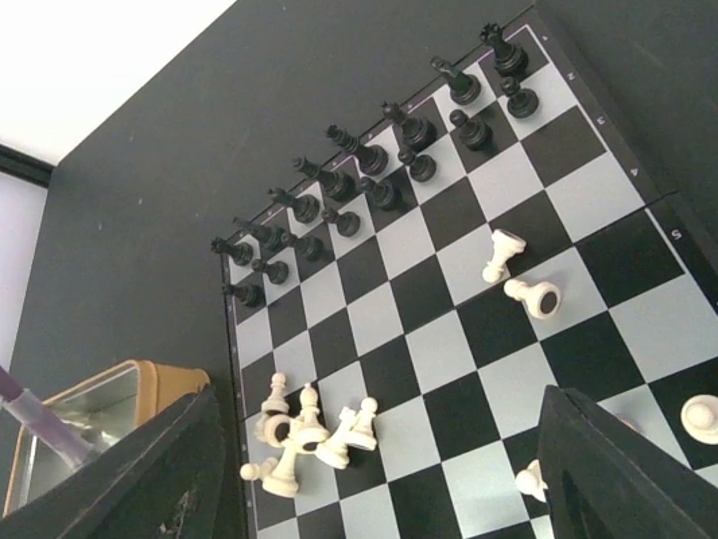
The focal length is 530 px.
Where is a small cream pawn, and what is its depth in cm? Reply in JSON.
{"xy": [542, 298], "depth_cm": 22.6}
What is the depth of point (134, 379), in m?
0.396
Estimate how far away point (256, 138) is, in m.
0.450
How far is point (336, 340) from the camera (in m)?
0.299
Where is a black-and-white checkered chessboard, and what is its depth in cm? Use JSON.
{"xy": [395, 321], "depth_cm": 27.7}
